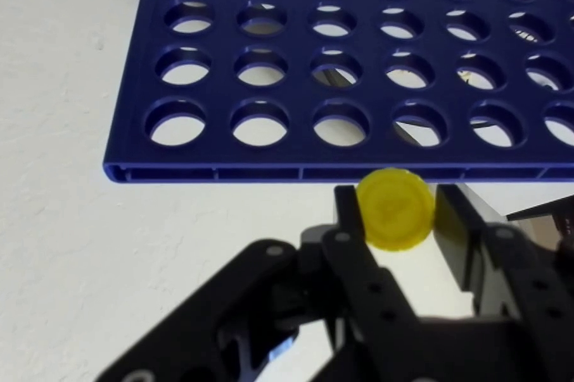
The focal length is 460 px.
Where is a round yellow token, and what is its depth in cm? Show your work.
Location: (395, 199)
Edge pixels: (389, 168), (406, 249)
Apparent size = √((406 - 389)² + (249 - 168)²) = 83 px
True size ≈ 2.9 cm
Distance from the camera = focal length × true size / apparent size = 460 × 2.9 / 83 = 16.1 cm
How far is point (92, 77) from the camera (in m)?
0.31
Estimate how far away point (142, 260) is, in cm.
29.3
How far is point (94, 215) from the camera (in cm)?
27.9
